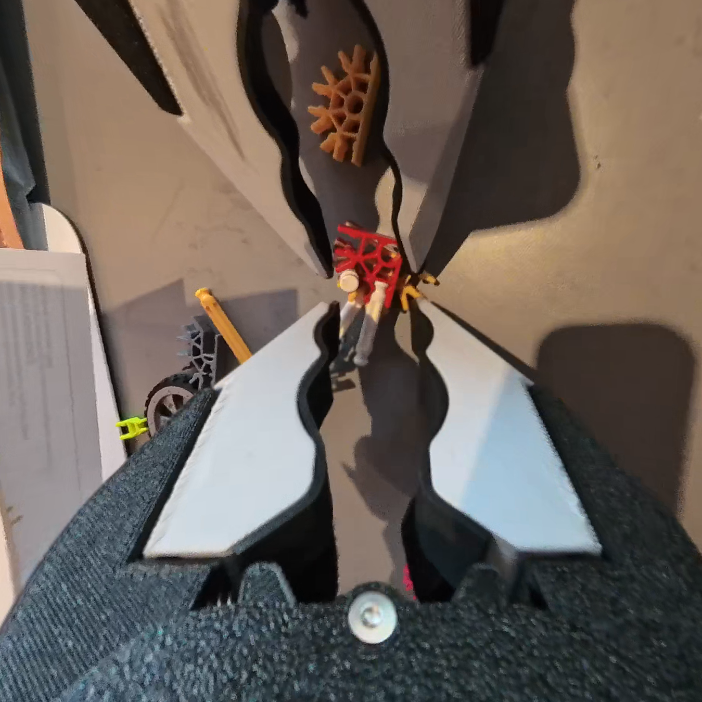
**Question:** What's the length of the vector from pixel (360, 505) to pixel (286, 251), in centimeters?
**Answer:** Estimated: 11.5 cm.

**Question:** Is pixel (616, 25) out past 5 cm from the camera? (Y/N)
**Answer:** Y

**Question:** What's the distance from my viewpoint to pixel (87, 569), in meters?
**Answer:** About 0.064 m from the camera.

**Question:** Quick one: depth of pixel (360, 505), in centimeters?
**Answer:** Maybe 18.6 cm.

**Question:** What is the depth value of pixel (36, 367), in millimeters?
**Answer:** I'd say 157 mm.

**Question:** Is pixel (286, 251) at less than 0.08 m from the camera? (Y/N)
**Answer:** N

